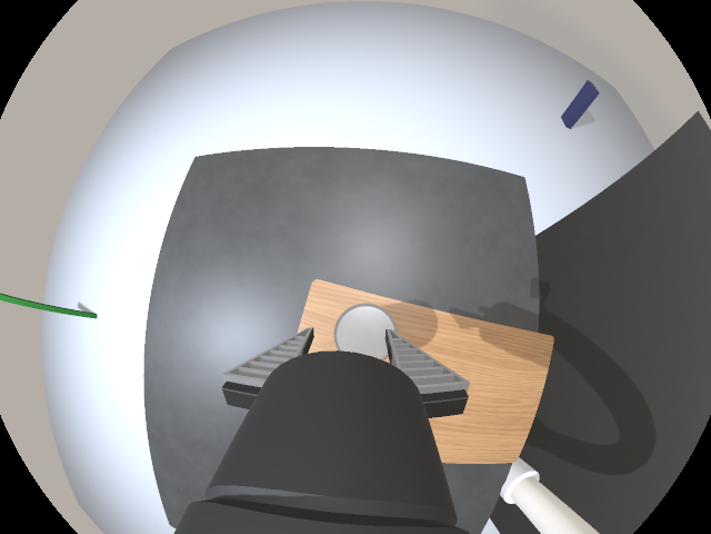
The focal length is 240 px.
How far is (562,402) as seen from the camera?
1.373 ft

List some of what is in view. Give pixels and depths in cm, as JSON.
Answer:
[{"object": "can", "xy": [363, 330], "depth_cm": 26.4}]

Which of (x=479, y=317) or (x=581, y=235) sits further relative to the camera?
(x=581, y=235)

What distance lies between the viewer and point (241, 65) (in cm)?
160.9

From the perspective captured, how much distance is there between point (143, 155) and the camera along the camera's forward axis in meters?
1.411

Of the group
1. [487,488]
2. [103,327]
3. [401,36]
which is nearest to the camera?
[487,488]

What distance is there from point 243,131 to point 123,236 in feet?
4.032

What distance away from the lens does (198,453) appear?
0.320m

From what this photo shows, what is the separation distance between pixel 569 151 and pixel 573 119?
0.384 meters

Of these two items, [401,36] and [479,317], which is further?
[401,36]

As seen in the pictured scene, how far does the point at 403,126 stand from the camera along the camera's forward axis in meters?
1.245

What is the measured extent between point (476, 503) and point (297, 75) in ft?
8.027

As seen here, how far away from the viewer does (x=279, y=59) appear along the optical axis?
156.1cm

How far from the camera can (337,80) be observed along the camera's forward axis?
1.397 metres

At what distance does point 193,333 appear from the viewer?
0.383 meters

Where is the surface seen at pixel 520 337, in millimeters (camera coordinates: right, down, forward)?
(298, 127, 348)

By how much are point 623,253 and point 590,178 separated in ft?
5.237

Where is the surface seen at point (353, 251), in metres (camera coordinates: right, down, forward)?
(-0.003, -0.025, 0.403)
